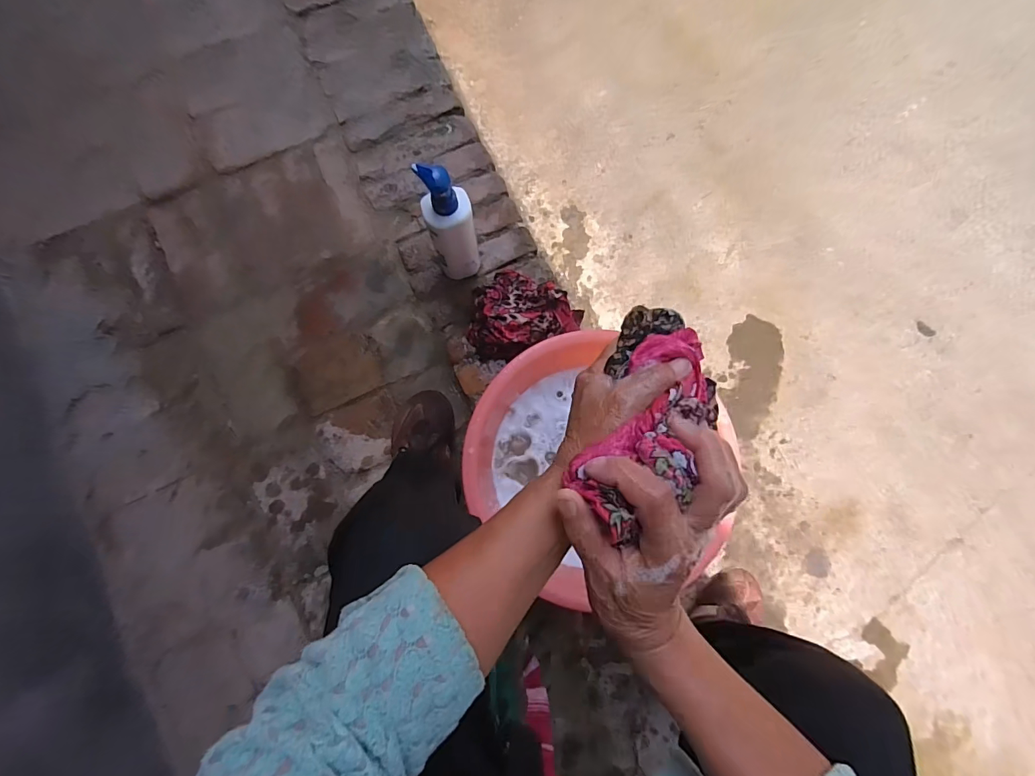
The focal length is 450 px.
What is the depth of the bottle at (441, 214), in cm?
67.5
